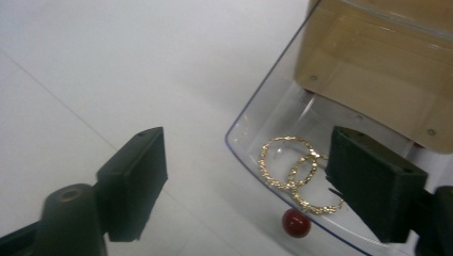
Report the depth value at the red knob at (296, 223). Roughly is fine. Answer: 14 centimetres.
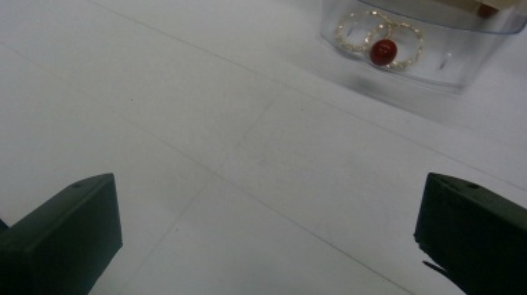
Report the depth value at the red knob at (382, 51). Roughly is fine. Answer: 20 centimetres.
